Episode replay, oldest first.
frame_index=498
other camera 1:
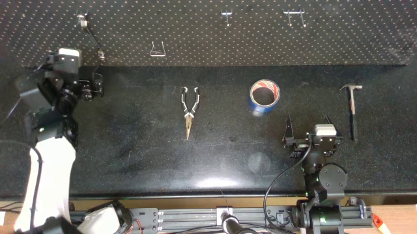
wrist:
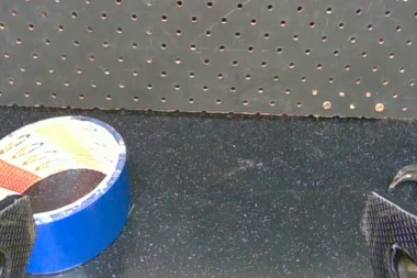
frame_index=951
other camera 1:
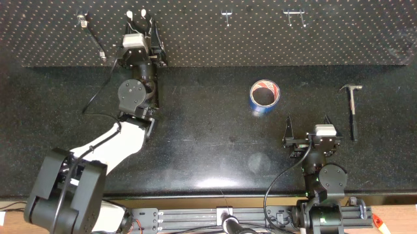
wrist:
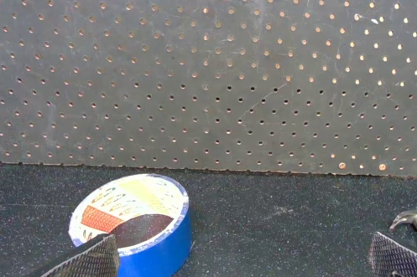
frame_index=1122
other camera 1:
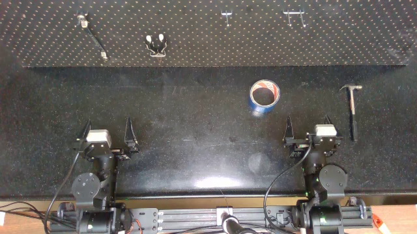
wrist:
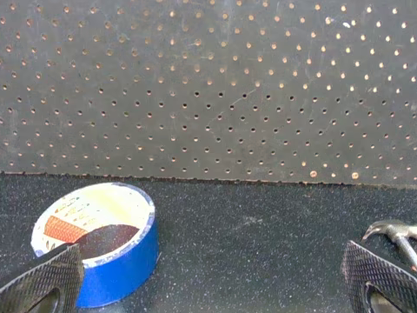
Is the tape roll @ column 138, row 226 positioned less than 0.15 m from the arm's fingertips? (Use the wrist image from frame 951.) No
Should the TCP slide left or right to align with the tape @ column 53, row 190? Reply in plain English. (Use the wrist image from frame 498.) The tape @ column 53, row 190 is positioned to the gripper's left.
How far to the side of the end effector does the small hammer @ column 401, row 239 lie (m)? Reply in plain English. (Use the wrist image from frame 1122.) To line the gripper up with the small hammer @ column 401, row 239, it needs to move 0.174 m right.
